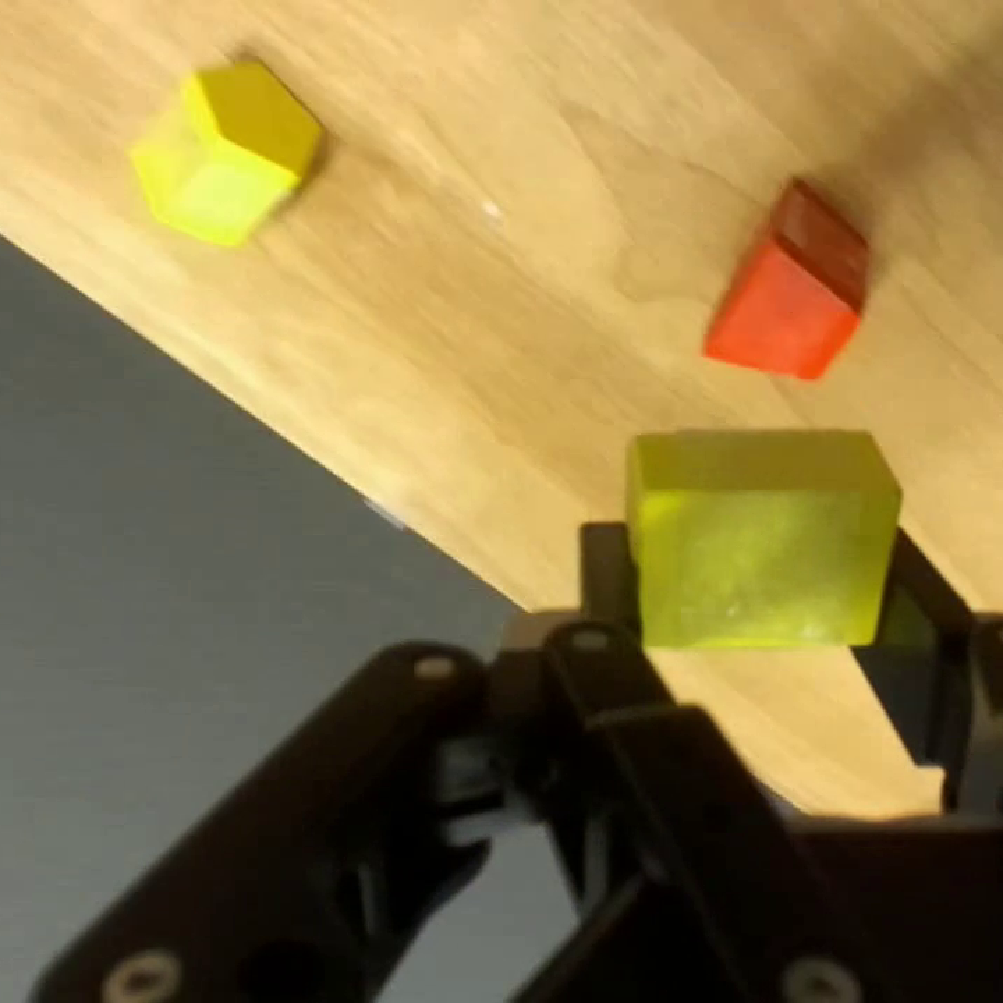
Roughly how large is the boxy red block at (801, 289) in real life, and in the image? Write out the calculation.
Real size ≈ 4.9 cm
Edge pixels: (761, 369), (839, 214)
Size in pixels = √((839 - 761)² + (369 - 214)²) = 174 px
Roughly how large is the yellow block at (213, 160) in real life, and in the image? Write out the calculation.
Real size ≈ 5.4 cm
Edge pixels: (158, 218), (285, 87)
Size in pixels = √((285 - 158)² + (218 - 87)²) = 182 px
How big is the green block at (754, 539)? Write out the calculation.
Real size ≈ 3.9 cm
Edge pixels: (630, 539), (893, 539)
Size in pixels = 893 - 630 = 263 px
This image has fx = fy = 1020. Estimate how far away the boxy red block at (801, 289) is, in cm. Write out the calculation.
Depth = focal length × real size / size in pixels = 1020 × 4.9 / 174 = 28.7 cm
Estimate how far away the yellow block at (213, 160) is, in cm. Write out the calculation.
Depth = focal length × real size / size in pixels = 1020 × 5.4 / 182 = 30.3 cm
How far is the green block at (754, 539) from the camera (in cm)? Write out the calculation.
Depth = focal length × real size / size in pixels = 1020 × 3.9 / 263 = 15.1 cm
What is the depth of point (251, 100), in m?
0.296
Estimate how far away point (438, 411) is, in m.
0.381
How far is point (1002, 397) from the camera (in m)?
0.313
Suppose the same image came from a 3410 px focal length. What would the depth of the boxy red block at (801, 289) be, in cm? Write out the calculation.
Depth = focal length × real size / size in pixels = 3410 × 4.9 / 174 = 96.0 cm
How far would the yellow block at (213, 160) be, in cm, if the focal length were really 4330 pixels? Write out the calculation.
Depth = focal length × real size / size in pixels = 4330 × 5.4 / 182 = 128.5 cm
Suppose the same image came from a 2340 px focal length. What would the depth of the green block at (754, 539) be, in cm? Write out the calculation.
Depth = focal length × real size / size in pixels = 2340 × 3.9 / 263 = 34.7 cm
